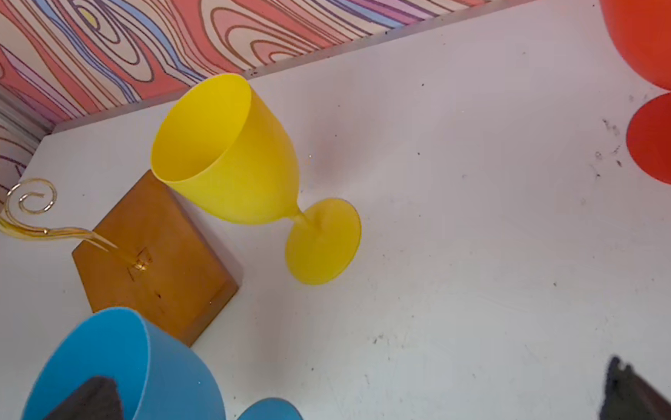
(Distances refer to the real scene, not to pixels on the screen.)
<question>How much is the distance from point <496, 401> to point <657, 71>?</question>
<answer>The distance from point <496, 401> to point <657, 71> is 0.209 metres.</answer>
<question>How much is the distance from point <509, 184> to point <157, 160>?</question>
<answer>The distance from point <509, 184> to point <157, 160> is 0.261 metres.</answer>
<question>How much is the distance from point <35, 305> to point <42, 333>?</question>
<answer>The distance from point <35, 305> to point <42, 333> is 0.046 metres.</answer>
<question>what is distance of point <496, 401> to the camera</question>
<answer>The distance from the camera to point <496, 401> is 0.344 metres.</answer>
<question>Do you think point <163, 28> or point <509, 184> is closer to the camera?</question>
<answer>Point <163, 28> and point <509, 184> differ in depth, and the closer of them is point <509, 184>.</answer>
